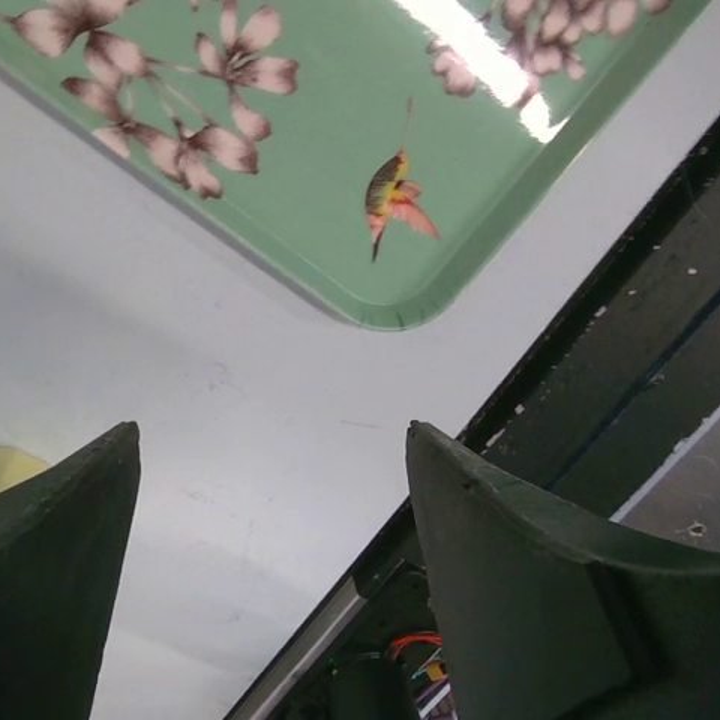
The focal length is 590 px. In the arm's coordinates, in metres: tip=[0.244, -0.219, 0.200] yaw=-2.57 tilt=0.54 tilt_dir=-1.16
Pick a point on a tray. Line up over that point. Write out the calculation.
Tray: pixel (276, 116)
Spot straight below the gripper: (242, 280)
Gap right in the picture: about 0.019 m
Gap up in the picture: about 0.084 m
Picture right, in the arm's axes = (cos(yaw), sin(yaw)) = (cos(-2.57), sin(-2.57)) = (-0.841, -0.541)
Picture up, in the arm's axes = (-sin(yaw), cos(yaw)) = (0.541, -0.841)
Move = gap right * picture right + gap up * picture up = 0.019 * (-0.841, -0.541) + 0.084 * (0.541, -0.841) = (0.029, -0.081) m
Target = tip + move = (0.244, -0.219) + (0.029, -0.081) = (0.273, -0.300) m
Distance to move = sqrt(0.029^2 + (-0.081)^2) = 0.086 m
Lined up before the move (within 0.02 m)? 0.086 >= 0.02, so no
